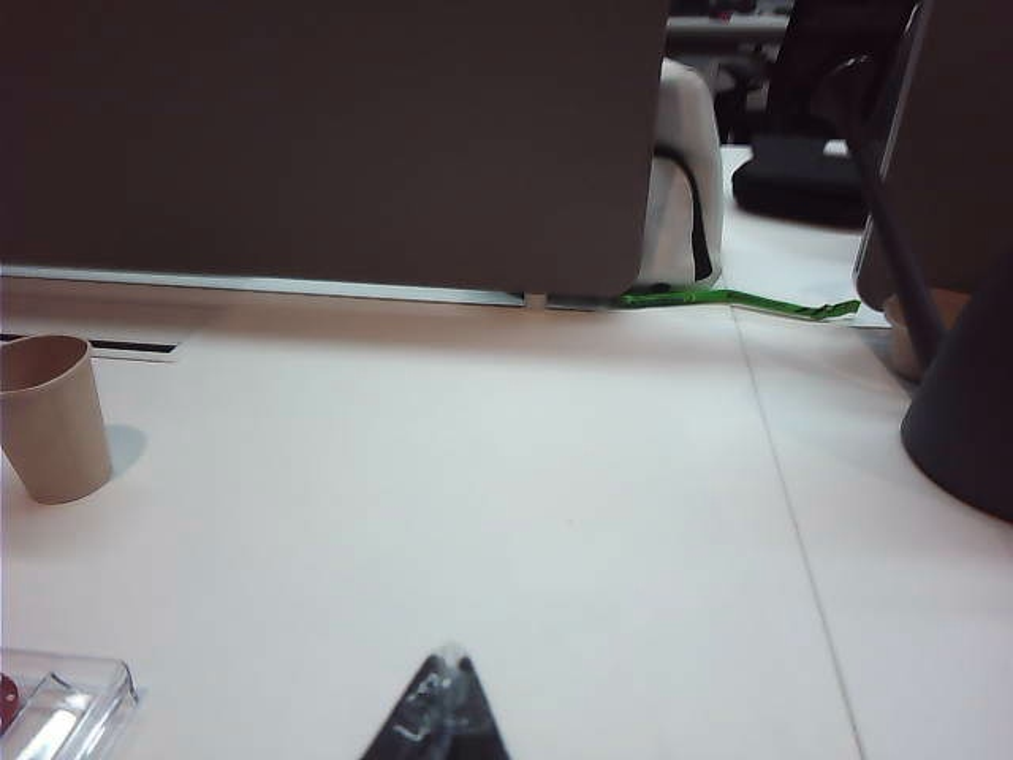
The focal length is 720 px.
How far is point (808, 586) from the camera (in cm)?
42.7
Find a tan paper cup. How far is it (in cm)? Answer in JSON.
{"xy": [51, 412], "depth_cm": 45.3}
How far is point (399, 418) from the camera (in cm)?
57.3
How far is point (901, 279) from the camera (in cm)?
57.9
